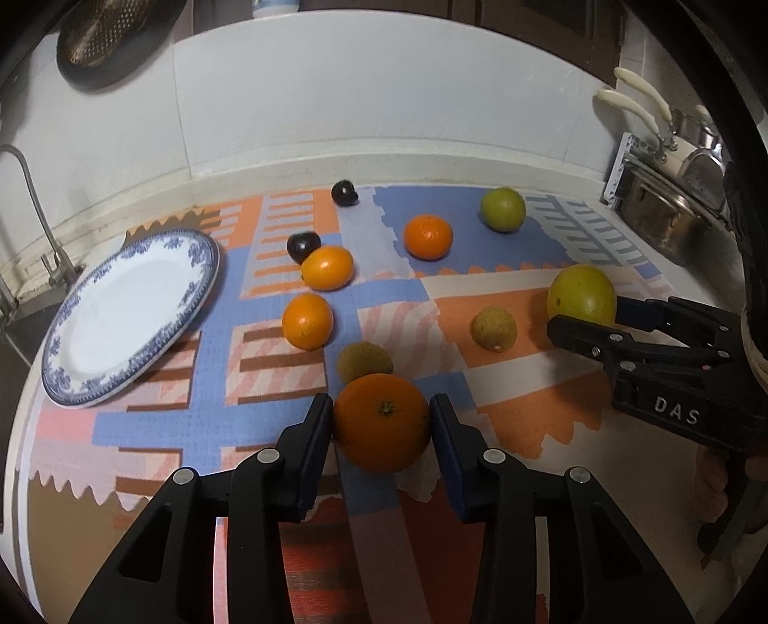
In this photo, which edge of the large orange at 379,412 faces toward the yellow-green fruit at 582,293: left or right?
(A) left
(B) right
B
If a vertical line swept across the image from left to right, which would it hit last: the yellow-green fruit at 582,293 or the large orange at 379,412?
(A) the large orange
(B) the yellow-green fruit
B
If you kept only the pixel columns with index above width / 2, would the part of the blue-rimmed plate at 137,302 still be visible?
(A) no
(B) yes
A
